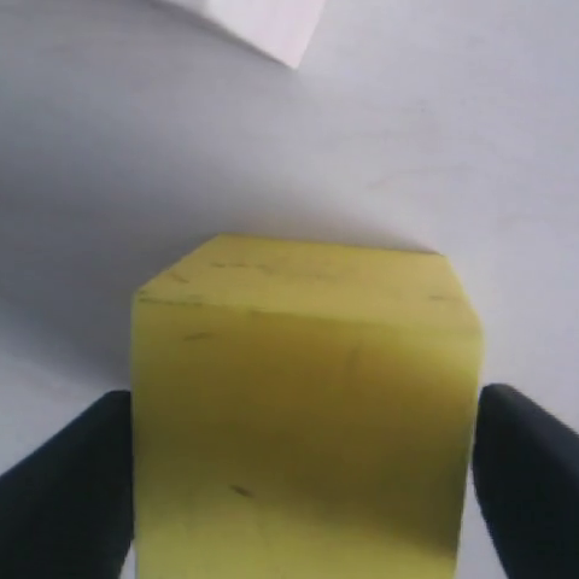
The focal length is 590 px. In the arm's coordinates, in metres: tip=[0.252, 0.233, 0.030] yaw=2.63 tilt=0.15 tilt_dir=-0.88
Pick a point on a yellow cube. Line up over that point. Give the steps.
Yellow cube: at (305, 373)
Going straight down, the gripper lands at: (310, 433)
Offset right in the image ~ 0.000 m
Offset up in the image ~ 0.019 m
Image right, in the arm's axes = (cos(yaw), sin(yaw)) = (cos(2.63), sin(2.63)) = (-0.872, 0.490)
Image up, in the arm's axes = (-sin(yaw), cos(yaw)) = (-0.490, -0.872)
Move = offset right * image right + offset up * image up = 0.000 * (-0.872, 0.490) + 0.019 * (-0.490, -0.872) = (-0.009, -0.017) m
Goal = tip + move = (0.252, 0.233) + (-0.009, -0.017) = (0.243, 0.216) m
Length of the move = sqrt((-0.009)**2 + (-0.017)**2) = 0.019 m
Lined up before the move (within 0.02 m)? 0.019 < 0.02, so yes
